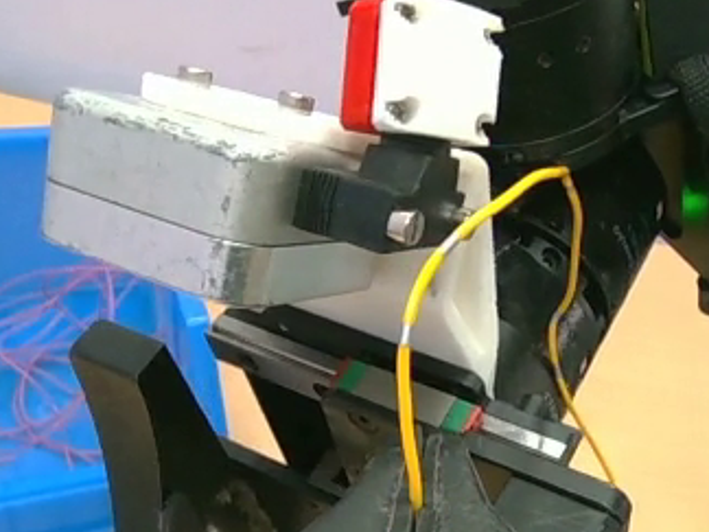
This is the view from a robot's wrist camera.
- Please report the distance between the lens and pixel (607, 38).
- 17.9 centimetres
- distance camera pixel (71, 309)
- 55.7 centimetres
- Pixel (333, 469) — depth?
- 19.7 centimetres
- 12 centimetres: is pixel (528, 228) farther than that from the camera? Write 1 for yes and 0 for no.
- 1
